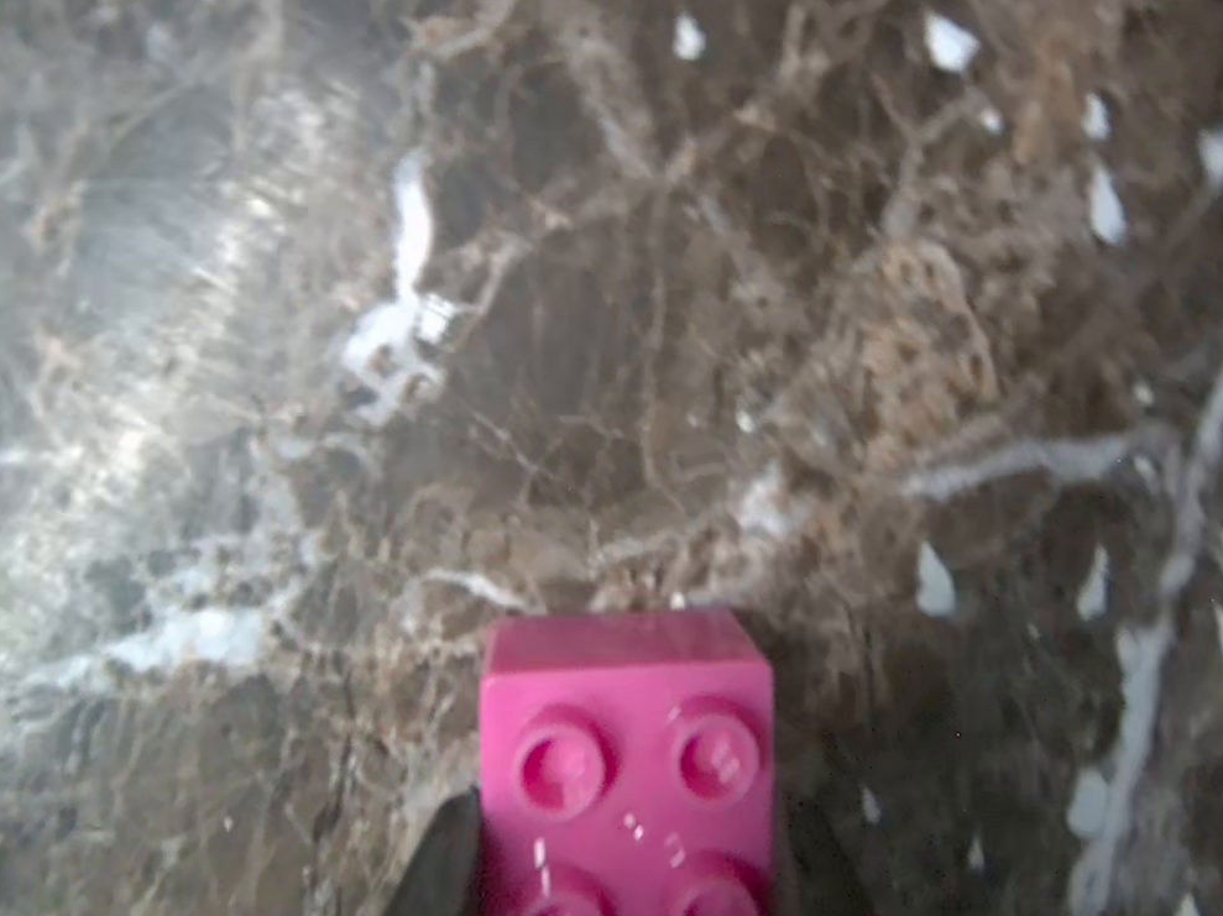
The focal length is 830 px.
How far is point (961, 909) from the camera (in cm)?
11.3
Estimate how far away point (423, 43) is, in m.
0.109
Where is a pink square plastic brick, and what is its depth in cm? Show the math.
Location: (628, 702)
Opposite edges: (482, 801), (773, 796)
Size in pixels = sqrt((773 - 482)^2 + (801 - 796)^2) = 291 px
Physical size ≈ 3.0 cm
Depth = focal length * physical size / size in pixels = 830 * 3.0 / 291 = 8.6 cm
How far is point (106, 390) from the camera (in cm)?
10.6
